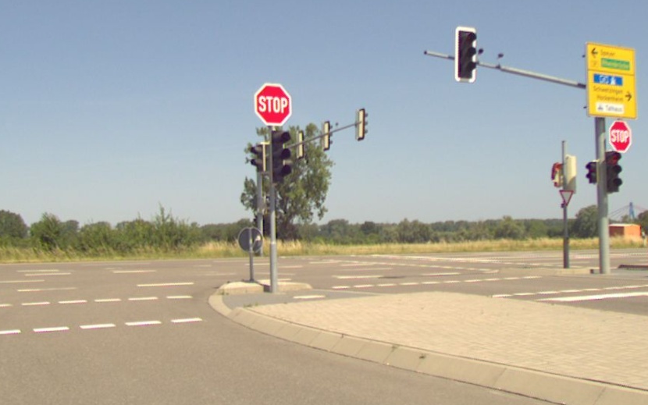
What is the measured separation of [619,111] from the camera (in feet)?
75.4

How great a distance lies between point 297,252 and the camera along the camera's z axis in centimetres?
4383

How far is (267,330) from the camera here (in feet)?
34.3

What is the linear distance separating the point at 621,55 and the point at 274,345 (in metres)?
17.5

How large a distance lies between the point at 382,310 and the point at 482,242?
44.8m

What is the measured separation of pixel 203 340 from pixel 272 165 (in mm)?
31978

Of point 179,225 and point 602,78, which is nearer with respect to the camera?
point 602,78

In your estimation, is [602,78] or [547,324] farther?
[602,78]

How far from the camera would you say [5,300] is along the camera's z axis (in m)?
15.6

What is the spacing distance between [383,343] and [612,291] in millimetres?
9086

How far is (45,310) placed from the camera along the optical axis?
44.7ft

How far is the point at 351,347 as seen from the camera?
8640 mm

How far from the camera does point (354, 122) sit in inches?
1354

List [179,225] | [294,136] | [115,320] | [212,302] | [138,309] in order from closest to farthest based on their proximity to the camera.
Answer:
1. [115,320]
2. [138,309]
3. [212,302]
4. [294,136]
5. [179,225]

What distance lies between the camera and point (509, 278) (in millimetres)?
21443

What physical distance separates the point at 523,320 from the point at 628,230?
5951 centimetres

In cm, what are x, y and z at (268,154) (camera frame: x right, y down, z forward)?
(-298, -253, 4174)

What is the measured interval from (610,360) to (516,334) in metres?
1.65

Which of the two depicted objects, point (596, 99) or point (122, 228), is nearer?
point (596, 99)

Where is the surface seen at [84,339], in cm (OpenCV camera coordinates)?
(-312, 174, 990)

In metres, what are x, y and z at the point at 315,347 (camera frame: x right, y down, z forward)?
(-0.10, 1.65, 9.09)

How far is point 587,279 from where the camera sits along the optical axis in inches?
779

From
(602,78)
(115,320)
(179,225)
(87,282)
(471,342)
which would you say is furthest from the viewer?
(179,225)
